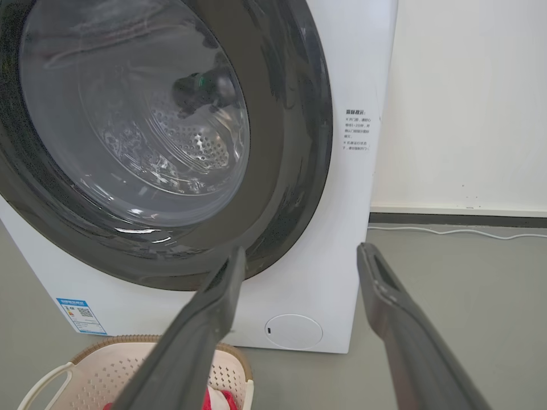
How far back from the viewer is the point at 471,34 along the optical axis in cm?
56.2

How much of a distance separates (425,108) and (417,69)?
0.100 m

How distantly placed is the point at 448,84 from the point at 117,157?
2.341 feet

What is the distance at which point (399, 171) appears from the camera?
0.768m

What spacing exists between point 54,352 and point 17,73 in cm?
53.8

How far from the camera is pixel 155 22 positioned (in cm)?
30.2

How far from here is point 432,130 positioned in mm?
693

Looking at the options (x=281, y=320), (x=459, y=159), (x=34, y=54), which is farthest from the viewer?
(x=459, y=159)

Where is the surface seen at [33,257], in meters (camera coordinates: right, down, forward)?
(-0.431, 0.095, 0.517)

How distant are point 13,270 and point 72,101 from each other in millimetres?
719

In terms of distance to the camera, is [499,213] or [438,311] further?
[499,213]

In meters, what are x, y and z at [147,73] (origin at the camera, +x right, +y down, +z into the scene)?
(-0.150, -0.157, 0.340)

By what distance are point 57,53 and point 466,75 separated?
2.544 ft

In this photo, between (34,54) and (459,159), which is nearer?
(34,54)

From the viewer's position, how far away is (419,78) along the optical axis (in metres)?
0.631

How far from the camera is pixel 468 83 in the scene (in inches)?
24.52

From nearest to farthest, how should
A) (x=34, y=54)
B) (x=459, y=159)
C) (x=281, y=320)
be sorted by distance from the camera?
(x=34, y=54) → (x=281, y=320) → (x=459, y=159)

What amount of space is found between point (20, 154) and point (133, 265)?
21.6 centimetres

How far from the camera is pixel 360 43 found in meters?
0.271

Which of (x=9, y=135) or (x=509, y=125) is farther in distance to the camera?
(x=509, y=125)

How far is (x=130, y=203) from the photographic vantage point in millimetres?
423

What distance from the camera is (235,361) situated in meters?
0.418

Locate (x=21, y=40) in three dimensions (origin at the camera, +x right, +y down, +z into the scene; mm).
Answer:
(-302, -197, 337)
